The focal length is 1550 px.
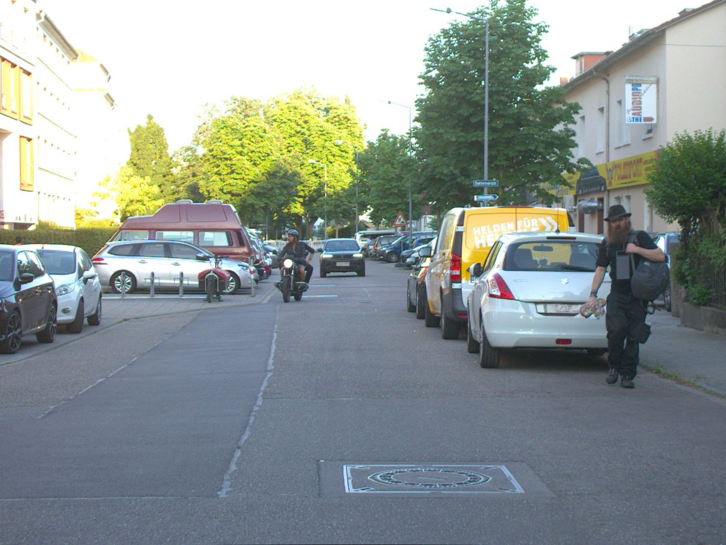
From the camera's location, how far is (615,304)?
1480 centimetres

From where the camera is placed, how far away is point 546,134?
2004 inches

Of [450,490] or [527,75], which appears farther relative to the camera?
[527,75]

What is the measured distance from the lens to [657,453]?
10248mm

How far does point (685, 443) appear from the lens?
10846 millimetres

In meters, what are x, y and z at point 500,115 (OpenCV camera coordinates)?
(4.53, -5.12, 51.18)

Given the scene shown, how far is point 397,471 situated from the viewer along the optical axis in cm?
950

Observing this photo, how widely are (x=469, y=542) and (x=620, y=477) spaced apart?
2187mm

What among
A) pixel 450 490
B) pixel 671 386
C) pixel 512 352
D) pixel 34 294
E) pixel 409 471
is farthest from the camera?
pixel 34 294

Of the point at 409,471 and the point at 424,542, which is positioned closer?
the point at 424,542

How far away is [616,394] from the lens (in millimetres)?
14083

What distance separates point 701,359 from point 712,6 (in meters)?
35.9

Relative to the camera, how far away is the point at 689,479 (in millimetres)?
9276

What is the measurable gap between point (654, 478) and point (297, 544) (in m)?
2.82

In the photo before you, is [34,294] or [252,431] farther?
[34,294]

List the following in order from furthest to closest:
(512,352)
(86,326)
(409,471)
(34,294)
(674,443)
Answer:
1. (86,326)
2. (34,294)
3. (512,352)
4. (674,443)
5. (409,471)

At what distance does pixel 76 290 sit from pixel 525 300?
11270 mm

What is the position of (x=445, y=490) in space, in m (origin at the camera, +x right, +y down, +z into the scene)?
(0.47, 1.23, 8.89)

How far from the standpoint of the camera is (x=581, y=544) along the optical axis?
293 inches

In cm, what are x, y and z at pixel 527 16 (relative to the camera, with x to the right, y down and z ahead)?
(553, -856, 5234)

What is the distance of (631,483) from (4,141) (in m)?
66.3

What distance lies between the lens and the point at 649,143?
54368 mm

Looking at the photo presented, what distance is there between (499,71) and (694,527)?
149 ft
